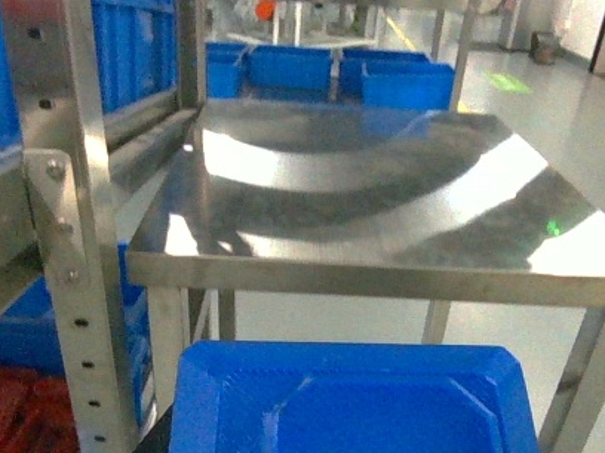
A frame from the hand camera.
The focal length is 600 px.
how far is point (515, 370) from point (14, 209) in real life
roughly 44.2 centimetres
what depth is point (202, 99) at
roughly 109.4 centimetres
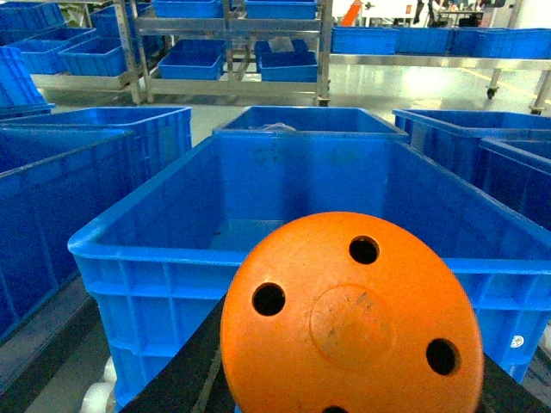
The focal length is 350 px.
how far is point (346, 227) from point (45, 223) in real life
roughly 44.6 centimetres
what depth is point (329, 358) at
roughly 6.3 centimetres
